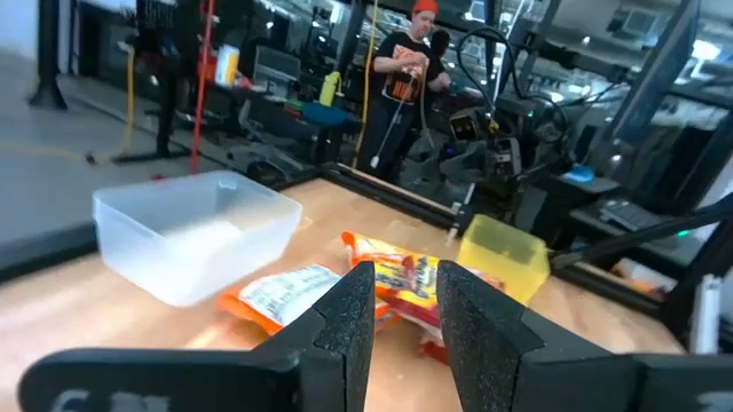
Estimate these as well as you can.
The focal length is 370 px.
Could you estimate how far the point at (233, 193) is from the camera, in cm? Its depth is about 49.0 cm.
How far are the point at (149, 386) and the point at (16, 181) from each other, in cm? That's roughly 266.4 cm.
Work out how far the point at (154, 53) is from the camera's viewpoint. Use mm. Estimated at 2119 mm.
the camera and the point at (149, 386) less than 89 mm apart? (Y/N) Y.
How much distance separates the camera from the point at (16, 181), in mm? Its depth is about 1945 mm.
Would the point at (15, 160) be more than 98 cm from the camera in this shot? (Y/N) Y.
